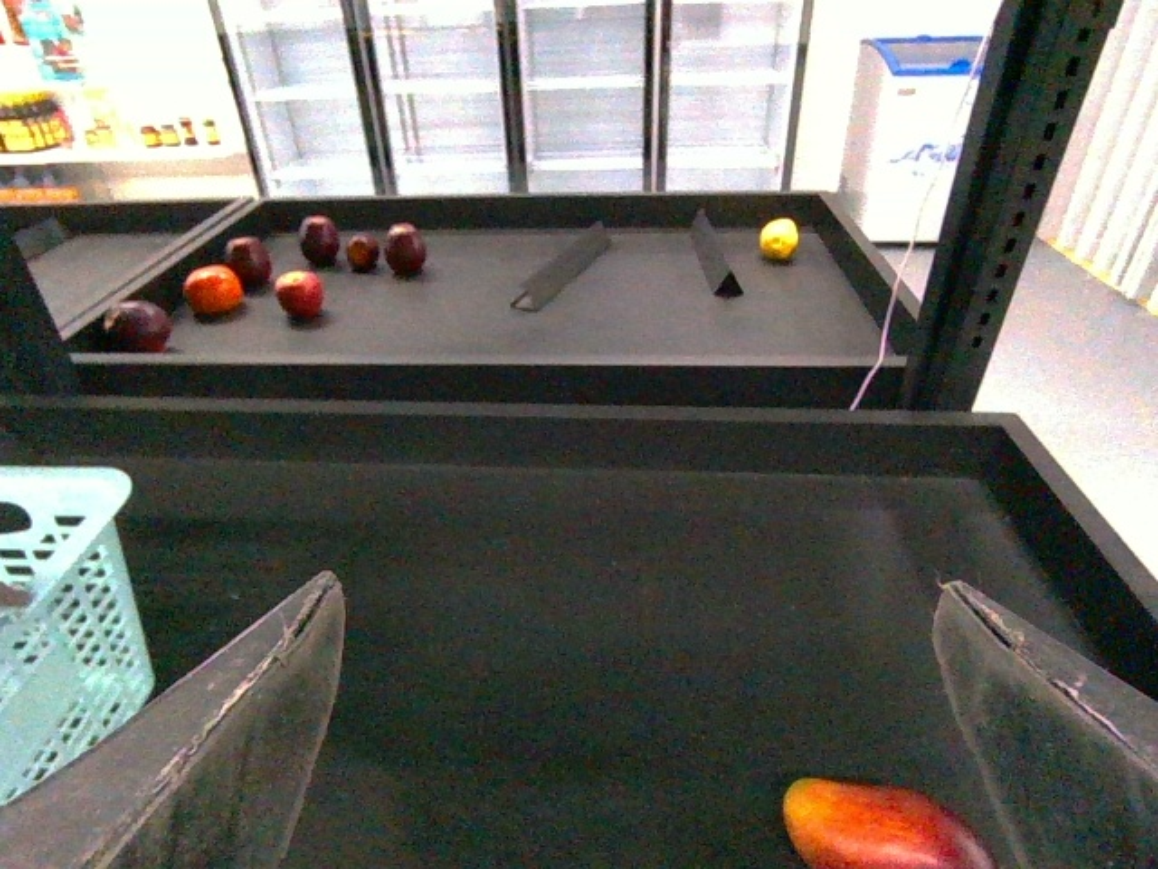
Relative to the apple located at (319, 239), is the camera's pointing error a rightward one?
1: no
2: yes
2: yes
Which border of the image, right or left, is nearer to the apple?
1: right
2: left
2: left
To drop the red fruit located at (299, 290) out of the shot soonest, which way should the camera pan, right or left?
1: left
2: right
2: right
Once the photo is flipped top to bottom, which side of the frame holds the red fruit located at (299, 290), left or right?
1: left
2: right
1: left
